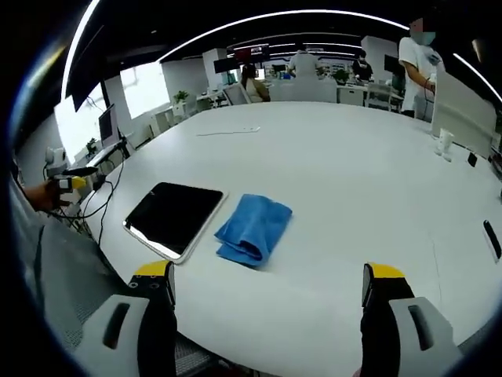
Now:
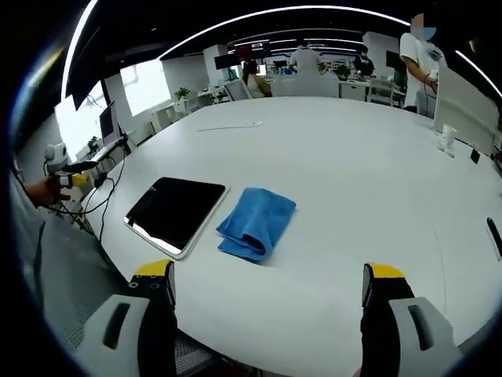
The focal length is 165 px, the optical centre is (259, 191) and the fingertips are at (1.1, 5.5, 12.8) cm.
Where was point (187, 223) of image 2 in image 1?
[186, 228]
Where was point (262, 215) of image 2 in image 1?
[259, 222]
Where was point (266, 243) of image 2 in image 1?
[263, 249]
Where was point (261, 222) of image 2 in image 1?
[258, 229]
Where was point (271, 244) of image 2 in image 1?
[267, 250]
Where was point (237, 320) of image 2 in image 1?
[235, 322]
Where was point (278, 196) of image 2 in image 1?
[276, 204]
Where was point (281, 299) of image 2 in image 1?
[278, 303]
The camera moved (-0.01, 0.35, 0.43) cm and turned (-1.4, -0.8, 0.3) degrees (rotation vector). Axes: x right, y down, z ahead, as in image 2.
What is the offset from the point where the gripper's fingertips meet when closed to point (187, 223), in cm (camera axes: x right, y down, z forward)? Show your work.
In image 1: (186, 228)
Lens distortion: small
Corrected for the turn = (186, 228) rotated by (1.4, 0.8, -0.3) degrees = (189, 224)
Shift in x = 189 − 187 = 2 px, too small to triangulate
Depth by eye ≈ 24.7 cm
Right of the camera ≈ -11.7 cm
Down from the camera ≈ 5.2 cm
Offset = (right, down, depth) − fingertips = (-11.7, 5.2, 24.7) − (1.1, 5.5, 12.8) = (-12.8, -0.3, 11.9) cm
Between the fingers? no
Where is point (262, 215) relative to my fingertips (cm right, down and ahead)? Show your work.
In image 1: (259, 222)
Lens distortion: small
Corrected for the turn = (259, 222) rotated by (1.4, 0.8, -0.3) degrees = (261, 218)
Shift in y = 218 − 215 = 3 px, too small to triangulate
Depth by eye ≈ 21.6 cm
Right of the camera = (x − centre x) × depth ÷ focal length = (262 − 259) × 21.6 ÷ 165 = 0.4 cm
Down from the camera = (y − centre y) × depth ÷ focal length = (215 − 191) × 21.6 ÷ 165 = 3.1 cm
Offset = (right, down, depth) − fingertips = (0.4, 3.1, 21.6) − (1.1, 5.5, 12.8) = (-0.7, -2.4, 8.8) cm
Between the fingers? no
